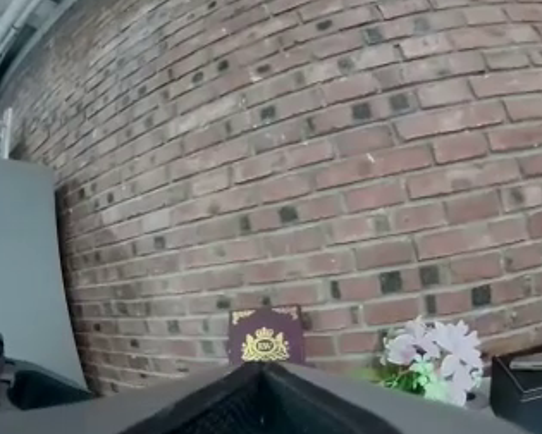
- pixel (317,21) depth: 53.8 cm
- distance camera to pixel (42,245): 67.4 cm
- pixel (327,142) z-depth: 52.7 cm
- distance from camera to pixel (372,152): 49.6 cm
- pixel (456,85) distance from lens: 43.9 cm
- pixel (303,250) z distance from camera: 53.5 cm
